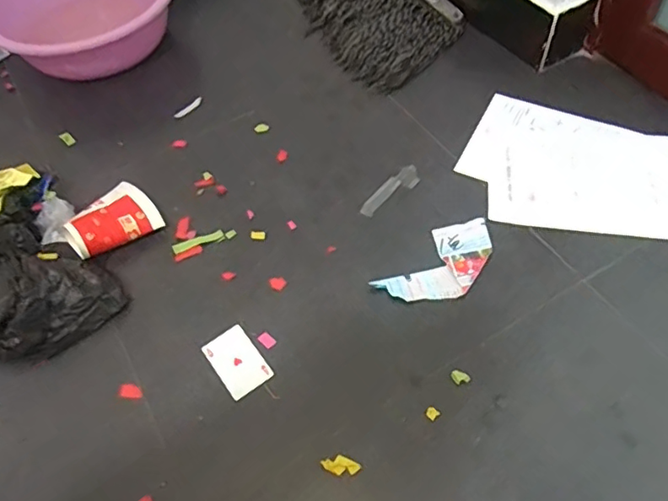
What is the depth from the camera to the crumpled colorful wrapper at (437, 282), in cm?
82.0
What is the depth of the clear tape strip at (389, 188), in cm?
90.9
